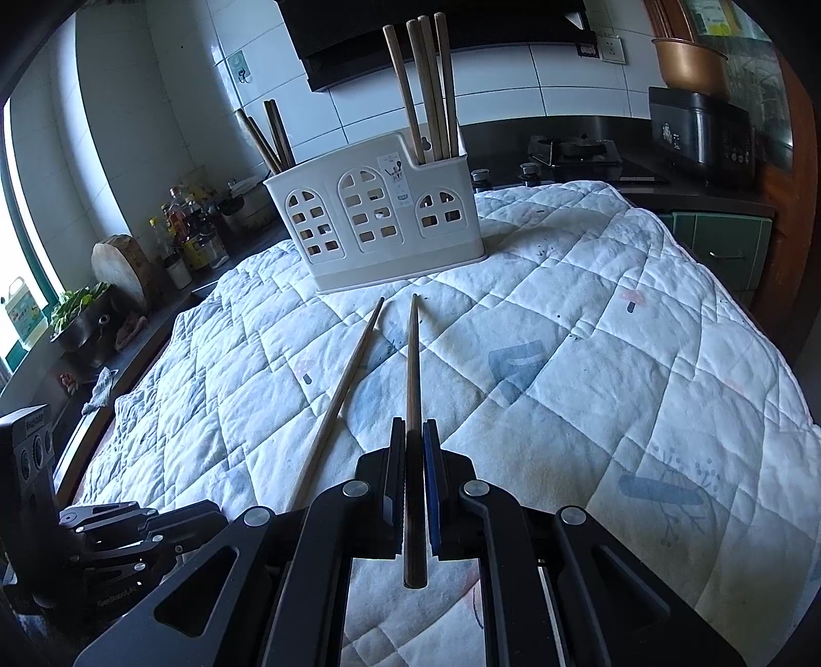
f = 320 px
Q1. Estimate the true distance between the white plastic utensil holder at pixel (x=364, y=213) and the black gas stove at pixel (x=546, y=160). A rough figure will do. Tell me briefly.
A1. That's roughly 62 cm.

